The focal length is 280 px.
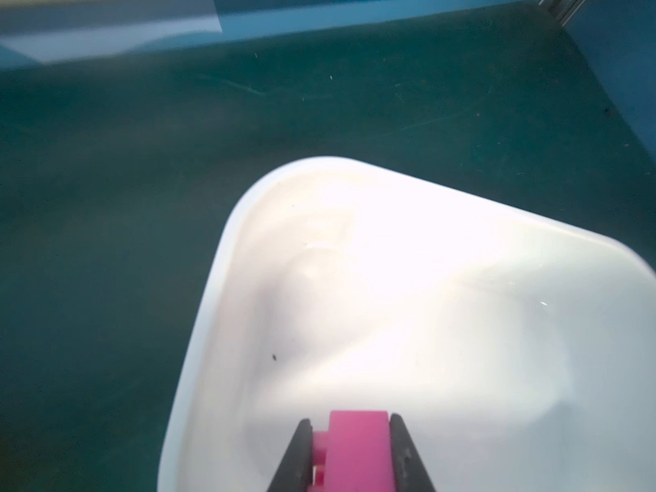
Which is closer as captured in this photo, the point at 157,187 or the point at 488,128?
the point at 157,187

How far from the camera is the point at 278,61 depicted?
9.02 inches

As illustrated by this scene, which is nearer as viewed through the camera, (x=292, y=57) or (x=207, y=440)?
(x=207, y=440)

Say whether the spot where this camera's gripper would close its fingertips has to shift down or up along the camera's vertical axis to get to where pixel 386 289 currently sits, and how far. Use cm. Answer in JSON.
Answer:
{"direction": "up", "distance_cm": 3.1}

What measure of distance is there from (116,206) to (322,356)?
0.144m

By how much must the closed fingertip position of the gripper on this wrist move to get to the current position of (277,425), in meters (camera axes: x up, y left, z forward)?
(-0.030, 0.032, 0.051)

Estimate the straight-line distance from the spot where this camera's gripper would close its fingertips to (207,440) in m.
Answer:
0.057

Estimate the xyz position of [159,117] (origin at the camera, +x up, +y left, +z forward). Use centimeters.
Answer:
(7.7, 10.8, 19.5)

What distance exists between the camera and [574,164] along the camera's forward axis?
0.257 metres

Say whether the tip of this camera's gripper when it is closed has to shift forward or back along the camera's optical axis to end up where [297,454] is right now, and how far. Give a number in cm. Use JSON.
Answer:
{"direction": "back", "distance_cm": 1.9}

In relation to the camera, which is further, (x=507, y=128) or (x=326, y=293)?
(x=507, y=128)

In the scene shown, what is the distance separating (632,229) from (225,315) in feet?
1.187

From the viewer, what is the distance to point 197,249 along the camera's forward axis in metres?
0.169

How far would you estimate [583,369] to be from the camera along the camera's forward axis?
15.9 cm

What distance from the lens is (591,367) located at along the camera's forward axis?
0.156 meters

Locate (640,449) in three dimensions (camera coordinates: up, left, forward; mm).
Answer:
(-101, -168, 127)

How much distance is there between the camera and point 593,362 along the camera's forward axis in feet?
0.510

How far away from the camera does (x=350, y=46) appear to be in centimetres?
25.0

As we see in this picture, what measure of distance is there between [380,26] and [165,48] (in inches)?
7.11

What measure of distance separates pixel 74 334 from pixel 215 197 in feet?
0.318

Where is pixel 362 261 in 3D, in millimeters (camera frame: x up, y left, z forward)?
(-10, -23, 177)

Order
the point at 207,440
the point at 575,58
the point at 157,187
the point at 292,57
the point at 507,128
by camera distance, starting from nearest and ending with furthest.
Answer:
the point at 207,440 < the point at 157,187 < the point at 292,57 < the point at 507,128 < the point at 575,58

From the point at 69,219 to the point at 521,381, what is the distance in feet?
0.954

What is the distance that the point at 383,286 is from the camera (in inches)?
6.88

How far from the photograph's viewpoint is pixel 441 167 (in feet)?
0.730

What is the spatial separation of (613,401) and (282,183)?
8.57 inches

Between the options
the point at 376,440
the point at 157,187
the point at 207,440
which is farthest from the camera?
the point at 157,187
